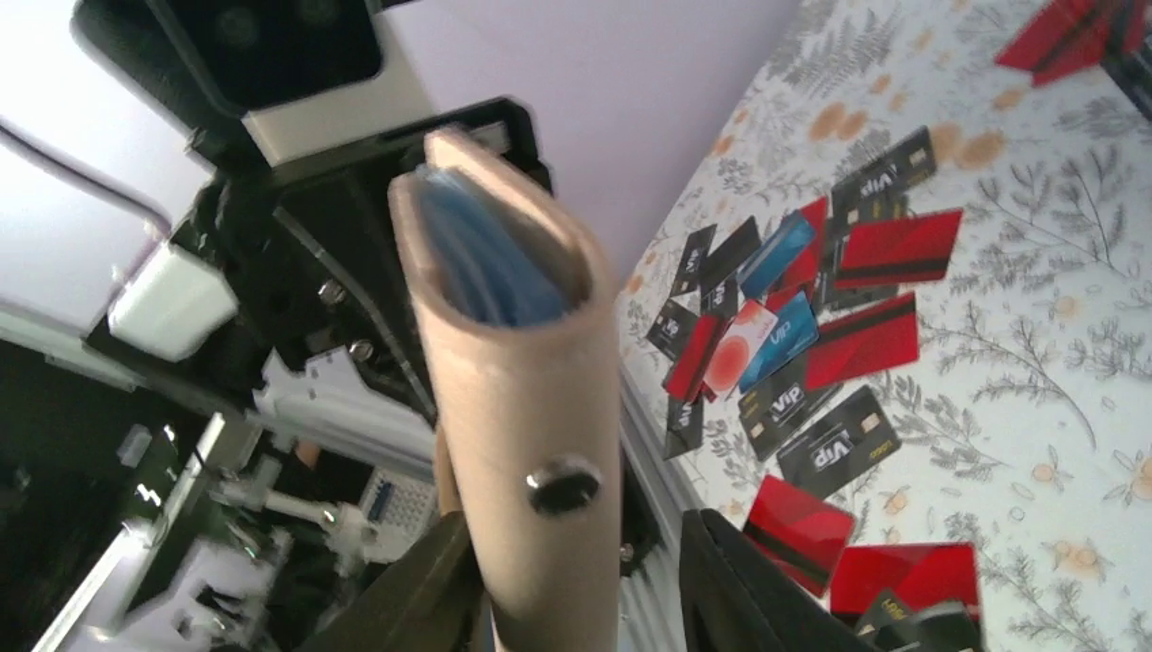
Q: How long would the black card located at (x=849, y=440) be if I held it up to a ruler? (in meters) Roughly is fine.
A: A ruler laid along the black card located at (x=849, y=440) would read about 0.08 meters.
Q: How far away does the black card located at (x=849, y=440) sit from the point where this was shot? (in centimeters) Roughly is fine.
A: In this image, the depth of the black card located at (x=849, y=440) is roughly 38 centimeters.
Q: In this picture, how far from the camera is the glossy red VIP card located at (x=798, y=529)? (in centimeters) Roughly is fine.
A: The z-distance from the camera to the glossy red VIP card located at (x=798, y=529) is 38 centimeters.
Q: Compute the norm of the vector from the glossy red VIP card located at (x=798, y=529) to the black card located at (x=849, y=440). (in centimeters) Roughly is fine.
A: The distance separating the glossy red VIP card located at (x=798, y=529) and the black card located at (x=849, y=440) is roughly 7 centimeters.
